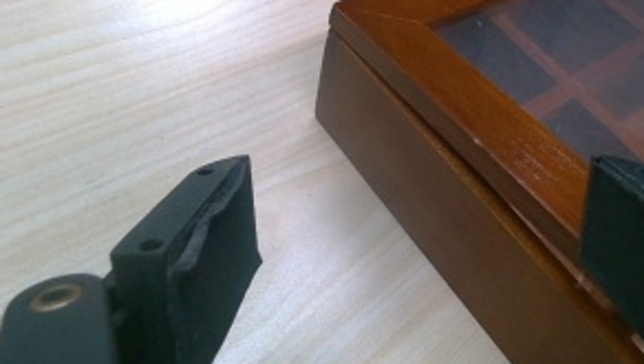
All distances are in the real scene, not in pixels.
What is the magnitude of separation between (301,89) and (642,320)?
6.76 inches

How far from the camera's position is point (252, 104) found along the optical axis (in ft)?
0.70

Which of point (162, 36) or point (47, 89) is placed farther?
point (162, 36)

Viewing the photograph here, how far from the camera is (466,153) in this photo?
140mm

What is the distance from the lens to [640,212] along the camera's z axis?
0.07 meters

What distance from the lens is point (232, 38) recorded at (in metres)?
0.23

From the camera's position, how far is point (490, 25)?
0.18m

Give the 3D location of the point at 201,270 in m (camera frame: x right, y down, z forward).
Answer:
(-0.018, 0.013, 0.075)

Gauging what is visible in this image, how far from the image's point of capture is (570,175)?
0.412 ft

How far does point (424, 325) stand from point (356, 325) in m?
0.03

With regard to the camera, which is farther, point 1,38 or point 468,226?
point 1,38

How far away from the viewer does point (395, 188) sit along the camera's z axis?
7.19 inches

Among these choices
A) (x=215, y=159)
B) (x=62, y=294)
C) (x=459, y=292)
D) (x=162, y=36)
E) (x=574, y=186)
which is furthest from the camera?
(x=162, y=36)

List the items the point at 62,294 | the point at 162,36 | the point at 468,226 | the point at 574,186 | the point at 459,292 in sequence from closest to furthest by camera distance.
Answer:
1. the point at 62,294
2. the point at 574,186
3. the point at 468,226
4. the point at 459,292
5. the point at 162,36

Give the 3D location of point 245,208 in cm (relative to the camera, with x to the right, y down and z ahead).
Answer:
(-1.4, 0.5, 9.4)

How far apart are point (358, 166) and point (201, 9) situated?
0.377 ft

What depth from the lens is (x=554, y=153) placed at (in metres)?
0.13

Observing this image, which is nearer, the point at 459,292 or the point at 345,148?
the point at 459,292

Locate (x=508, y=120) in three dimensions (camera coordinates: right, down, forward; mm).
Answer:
(57, -19, 141)

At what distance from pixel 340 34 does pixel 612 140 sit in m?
0.10

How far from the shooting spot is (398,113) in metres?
0.16

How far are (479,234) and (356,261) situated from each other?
0.164ft

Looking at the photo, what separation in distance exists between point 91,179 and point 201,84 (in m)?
0.06
